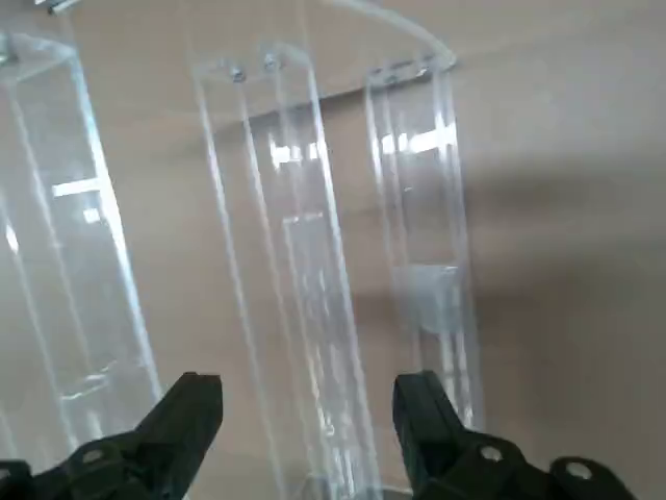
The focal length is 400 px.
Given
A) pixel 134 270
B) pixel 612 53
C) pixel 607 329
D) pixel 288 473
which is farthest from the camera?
pixel 134 270

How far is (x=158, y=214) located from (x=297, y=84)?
175 mm

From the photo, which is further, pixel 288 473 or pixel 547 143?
pixel 288 473

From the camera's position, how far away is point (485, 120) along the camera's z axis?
23.9 cm

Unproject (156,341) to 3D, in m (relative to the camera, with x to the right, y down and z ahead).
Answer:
(-0.178, 0.086, 0.396)

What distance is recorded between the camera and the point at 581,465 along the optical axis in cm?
8.6

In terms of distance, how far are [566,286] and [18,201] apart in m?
0.525

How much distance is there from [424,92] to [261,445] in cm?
32.6

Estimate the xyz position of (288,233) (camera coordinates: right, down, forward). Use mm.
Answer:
(-36, -16, 309)

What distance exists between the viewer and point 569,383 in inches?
9.90

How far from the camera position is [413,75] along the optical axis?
0.249 metres

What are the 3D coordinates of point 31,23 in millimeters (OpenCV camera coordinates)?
(-283, -215, 373)

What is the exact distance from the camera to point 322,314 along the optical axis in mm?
312

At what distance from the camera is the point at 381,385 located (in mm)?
306

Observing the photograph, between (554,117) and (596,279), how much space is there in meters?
0.097

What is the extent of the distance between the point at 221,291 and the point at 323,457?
16.8cm

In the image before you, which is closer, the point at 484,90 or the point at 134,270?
the point at 484,90

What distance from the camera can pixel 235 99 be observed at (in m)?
0.303

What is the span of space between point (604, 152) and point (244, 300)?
0.896ft

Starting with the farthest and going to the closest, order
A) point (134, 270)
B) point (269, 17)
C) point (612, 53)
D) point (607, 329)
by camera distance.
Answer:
point (134, 270) > point (269, 17) > point (607, 329) > point (612, 53)

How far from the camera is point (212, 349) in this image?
1.208 feet

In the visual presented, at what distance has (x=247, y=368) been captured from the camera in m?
0.356

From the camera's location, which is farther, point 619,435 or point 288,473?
point 288,473
